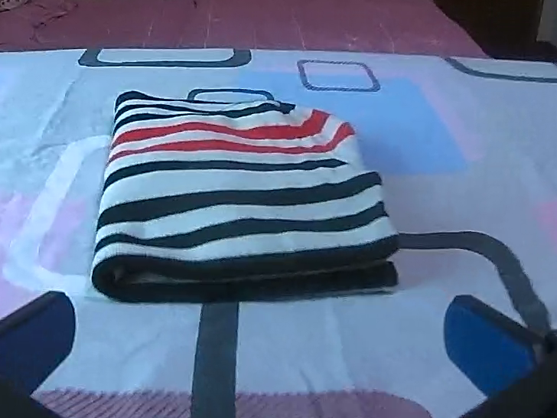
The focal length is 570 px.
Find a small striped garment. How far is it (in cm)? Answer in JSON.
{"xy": [222, 200], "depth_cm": 41.8}
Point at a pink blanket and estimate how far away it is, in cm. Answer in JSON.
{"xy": [379, 21], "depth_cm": 186.6}
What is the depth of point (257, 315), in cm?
37.3
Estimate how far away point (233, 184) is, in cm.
43.4
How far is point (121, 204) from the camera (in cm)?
41.7
